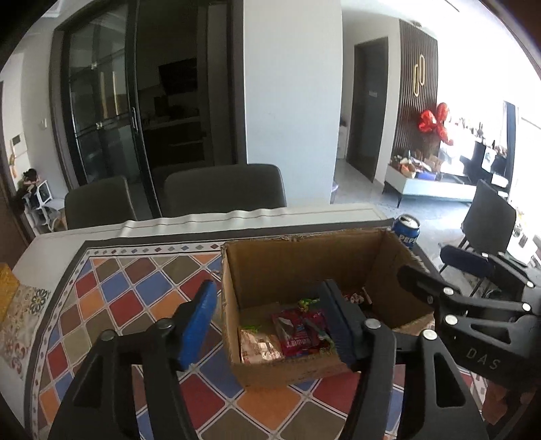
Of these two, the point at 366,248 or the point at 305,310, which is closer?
the point at 366,248

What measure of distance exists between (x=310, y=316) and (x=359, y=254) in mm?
120

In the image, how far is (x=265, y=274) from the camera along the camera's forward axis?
11.00 inches

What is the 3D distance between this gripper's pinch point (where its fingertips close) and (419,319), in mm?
156

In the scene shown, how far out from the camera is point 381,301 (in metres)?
0.29

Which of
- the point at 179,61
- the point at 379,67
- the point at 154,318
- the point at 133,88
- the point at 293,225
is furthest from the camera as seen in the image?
the point at 179,61

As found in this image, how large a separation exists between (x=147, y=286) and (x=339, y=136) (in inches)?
137.09

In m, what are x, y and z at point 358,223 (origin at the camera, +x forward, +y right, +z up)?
(0.542, 0.253, 0.020)

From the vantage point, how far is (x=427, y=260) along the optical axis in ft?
1.33

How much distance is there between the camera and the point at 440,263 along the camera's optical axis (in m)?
1.33

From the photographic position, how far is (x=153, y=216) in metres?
1.49

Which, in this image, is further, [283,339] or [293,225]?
[293,225]

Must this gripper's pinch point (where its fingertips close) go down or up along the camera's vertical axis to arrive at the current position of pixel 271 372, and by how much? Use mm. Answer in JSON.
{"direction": "down", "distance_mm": 87}

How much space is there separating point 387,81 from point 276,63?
184.4cm

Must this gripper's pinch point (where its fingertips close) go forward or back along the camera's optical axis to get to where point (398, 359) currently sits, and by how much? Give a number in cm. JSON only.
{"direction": "back", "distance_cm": 6.8}

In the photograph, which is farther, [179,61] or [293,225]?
[179,61]

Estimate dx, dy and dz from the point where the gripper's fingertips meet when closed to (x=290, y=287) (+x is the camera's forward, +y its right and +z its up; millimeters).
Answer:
(175, 35, -51)

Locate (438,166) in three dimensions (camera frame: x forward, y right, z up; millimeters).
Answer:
(1836, 2095, 788)

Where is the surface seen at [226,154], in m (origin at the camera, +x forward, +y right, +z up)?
(1.392, -0.300, 0.542)

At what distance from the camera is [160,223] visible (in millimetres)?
543

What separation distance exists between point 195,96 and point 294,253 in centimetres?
328.9

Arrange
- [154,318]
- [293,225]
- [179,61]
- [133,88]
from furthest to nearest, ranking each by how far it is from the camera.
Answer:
[179,61]
[133,88]
[293,225]
[154,318]

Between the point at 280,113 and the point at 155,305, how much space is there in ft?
3.81

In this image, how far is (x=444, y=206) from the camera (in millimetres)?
2131

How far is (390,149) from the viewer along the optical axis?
206.5cm

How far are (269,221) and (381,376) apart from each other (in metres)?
0.51

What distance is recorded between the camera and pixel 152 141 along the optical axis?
2.71 meters
